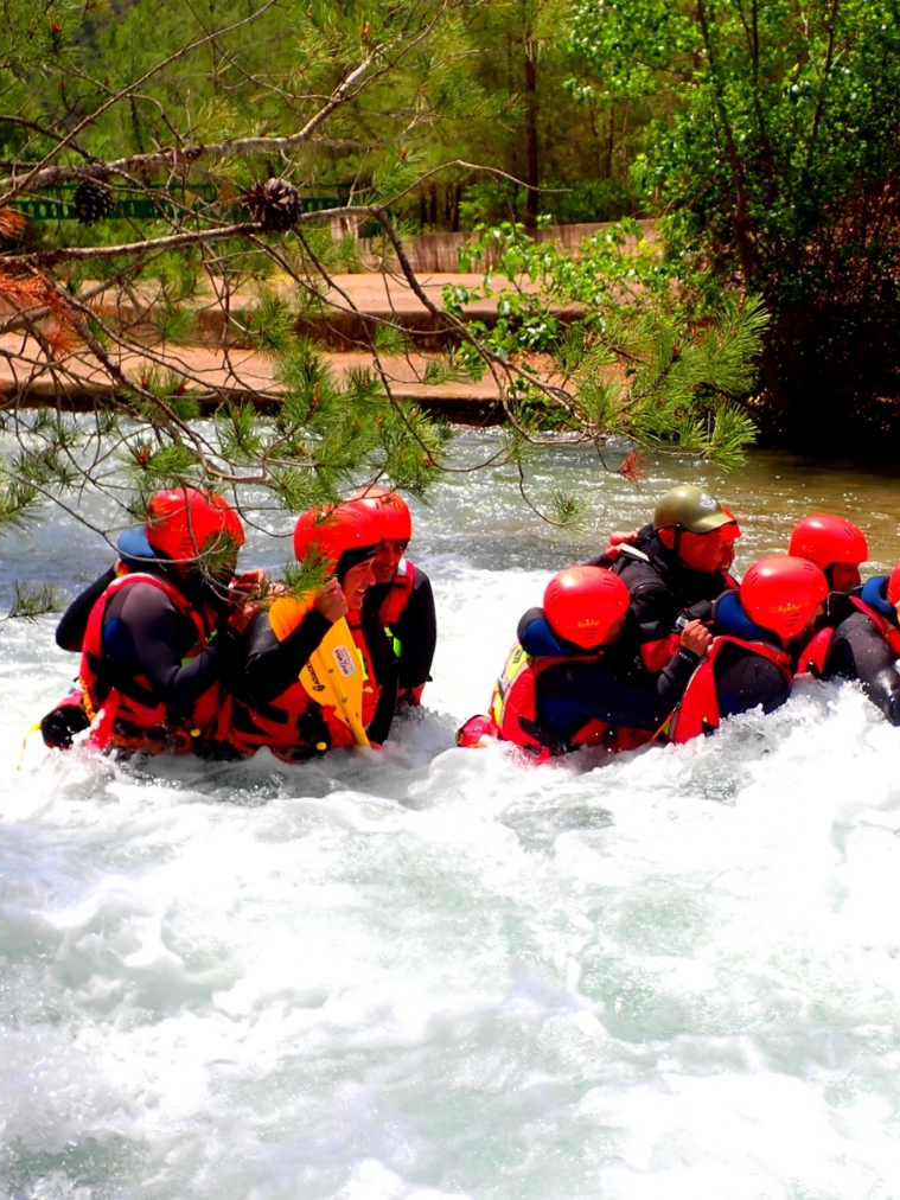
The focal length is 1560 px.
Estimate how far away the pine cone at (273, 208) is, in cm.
344.5
